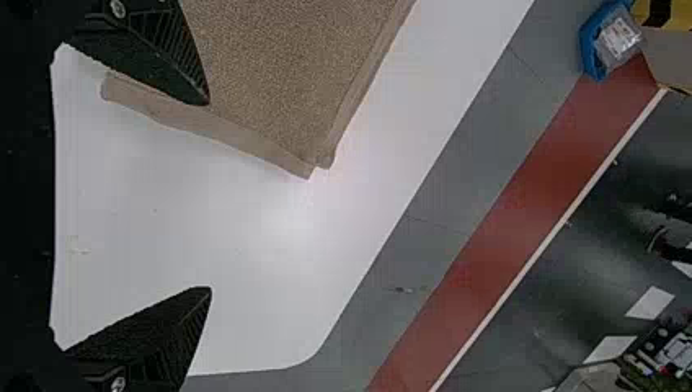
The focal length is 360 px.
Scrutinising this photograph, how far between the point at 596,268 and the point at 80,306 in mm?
4114

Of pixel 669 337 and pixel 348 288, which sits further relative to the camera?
pixel 669 337

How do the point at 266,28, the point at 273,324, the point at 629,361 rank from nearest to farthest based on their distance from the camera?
the point at 266,28, the point at 273,324, the point at 629,361

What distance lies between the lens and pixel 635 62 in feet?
6.47

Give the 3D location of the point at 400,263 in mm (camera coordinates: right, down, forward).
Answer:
(255, 358, 1833)

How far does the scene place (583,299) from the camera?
368.6 centimetres

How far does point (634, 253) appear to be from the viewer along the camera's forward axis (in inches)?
147.85

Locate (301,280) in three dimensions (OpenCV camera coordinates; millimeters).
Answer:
(-52, 88, 367)

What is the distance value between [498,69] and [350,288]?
4.628 feet

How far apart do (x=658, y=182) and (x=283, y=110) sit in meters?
3.92

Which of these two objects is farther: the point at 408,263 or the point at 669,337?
the point at 669,337

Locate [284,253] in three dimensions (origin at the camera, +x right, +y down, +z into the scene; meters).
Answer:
(-0.064, 0.057, 0.340)

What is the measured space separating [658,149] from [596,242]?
87.5 centimetres

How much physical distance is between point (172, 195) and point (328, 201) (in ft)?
0.44

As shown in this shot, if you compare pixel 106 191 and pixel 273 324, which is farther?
pixel 273 324

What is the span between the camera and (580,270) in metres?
3.20

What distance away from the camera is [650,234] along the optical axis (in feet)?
12.09

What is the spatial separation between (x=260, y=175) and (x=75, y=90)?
0.13m

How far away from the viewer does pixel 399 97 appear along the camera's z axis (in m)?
0.31

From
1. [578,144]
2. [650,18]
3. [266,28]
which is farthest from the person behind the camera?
[578,144]

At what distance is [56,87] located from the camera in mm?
199

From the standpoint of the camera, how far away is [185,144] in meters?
0.25

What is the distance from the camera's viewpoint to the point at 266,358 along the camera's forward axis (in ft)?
1.32
